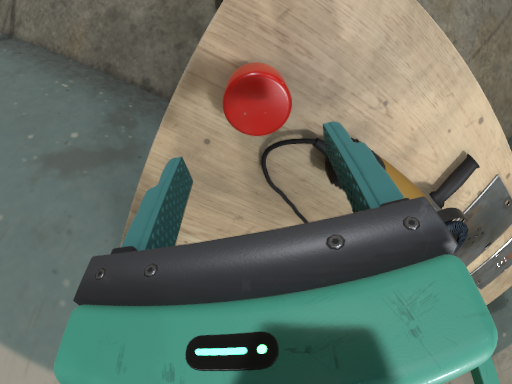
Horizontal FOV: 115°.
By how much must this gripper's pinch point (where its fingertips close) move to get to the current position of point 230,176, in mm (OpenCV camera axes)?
(-32, 3, 180)

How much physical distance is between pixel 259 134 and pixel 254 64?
72 millimetres

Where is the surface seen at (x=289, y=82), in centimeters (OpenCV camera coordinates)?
(3.6, -11.7, 25.6)

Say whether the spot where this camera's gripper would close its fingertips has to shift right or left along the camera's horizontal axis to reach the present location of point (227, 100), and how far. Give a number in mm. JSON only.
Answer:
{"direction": "left", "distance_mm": 24}

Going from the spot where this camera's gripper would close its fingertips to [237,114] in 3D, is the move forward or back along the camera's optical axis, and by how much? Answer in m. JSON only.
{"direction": "forward", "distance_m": 0.075}

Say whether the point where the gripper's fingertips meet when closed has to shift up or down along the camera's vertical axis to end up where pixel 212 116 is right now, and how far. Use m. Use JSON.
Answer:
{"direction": "up", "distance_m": 0.062}

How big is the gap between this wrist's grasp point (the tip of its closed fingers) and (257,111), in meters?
0.089

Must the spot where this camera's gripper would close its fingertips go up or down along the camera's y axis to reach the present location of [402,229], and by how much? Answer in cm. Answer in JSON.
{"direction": "down", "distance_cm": 3.2}

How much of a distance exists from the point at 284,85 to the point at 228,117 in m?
0.059

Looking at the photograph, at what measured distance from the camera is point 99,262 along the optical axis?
2.88 inches

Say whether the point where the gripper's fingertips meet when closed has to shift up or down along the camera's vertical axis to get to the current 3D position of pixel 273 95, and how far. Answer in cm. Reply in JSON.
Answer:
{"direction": "up", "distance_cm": 6.2}

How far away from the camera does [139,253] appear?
0.072 metres

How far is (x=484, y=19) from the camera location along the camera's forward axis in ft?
2.531

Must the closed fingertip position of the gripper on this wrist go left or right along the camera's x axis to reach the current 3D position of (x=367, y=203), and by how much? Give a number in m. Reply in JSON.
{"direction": "right", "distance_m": 0.040}

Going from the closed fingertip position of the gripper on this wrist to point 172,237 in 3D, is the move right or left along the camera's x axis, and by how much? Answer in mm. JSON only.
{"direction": "left", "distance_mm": 39}

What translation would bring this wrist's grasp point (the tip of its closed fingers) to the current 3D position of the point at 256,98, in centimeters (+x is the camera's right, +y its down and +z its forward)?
(0.2, -6.0, 6.6)

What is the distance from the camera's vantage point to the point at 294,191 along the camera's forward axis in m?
0.348

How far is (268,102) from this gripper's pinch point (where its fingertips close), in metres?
0.090

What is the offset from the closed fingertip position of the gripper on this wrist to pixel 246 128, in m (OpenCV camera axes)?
(-0.008, -0.036, 0.084)

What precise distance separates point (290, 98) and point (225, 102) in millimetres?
59
